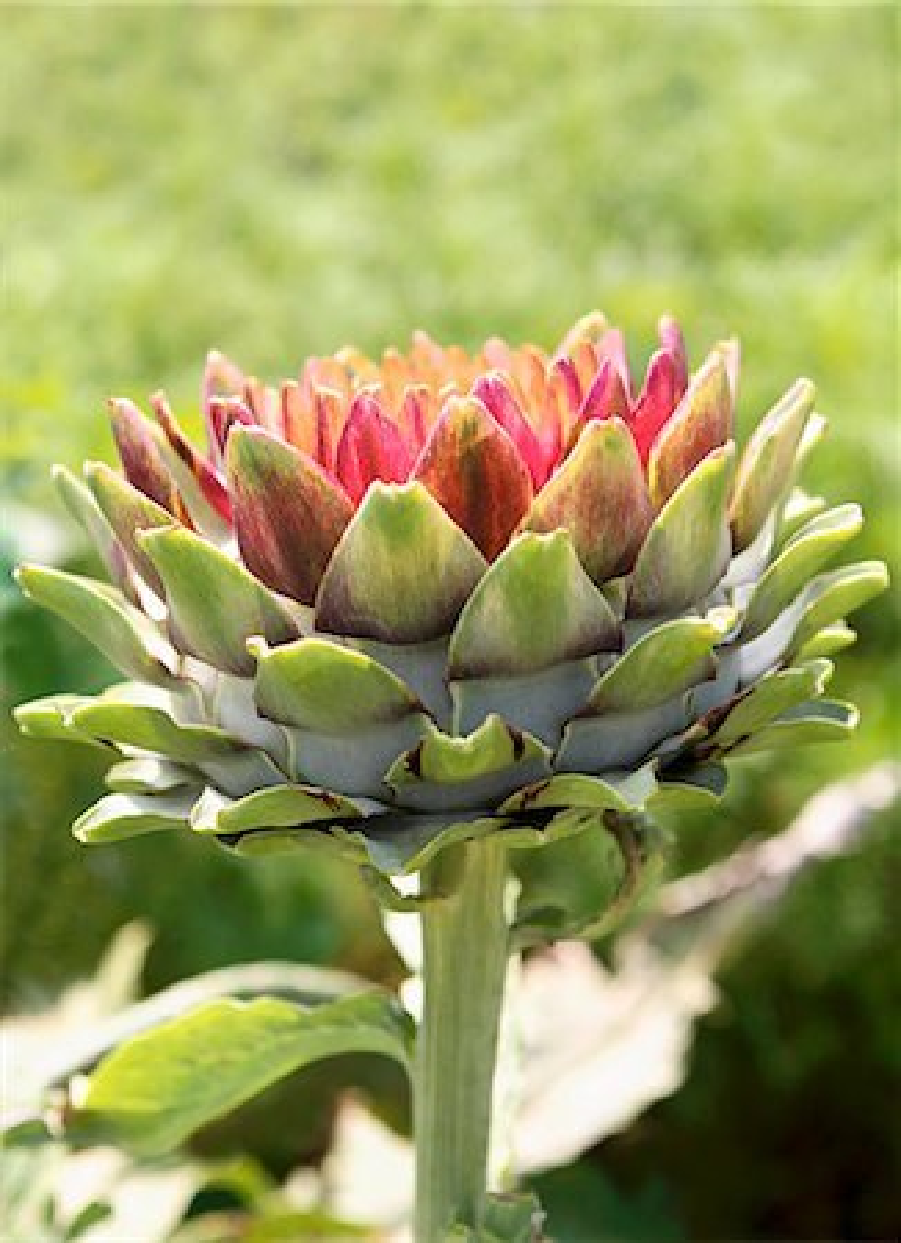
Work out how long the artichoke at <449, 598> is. Approx. 12.2 centimetres
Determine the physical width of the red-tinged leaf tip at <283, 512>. Approx. 1.5 centimetres
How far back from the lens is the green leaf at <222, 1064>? Approx. 52.8 centimetres
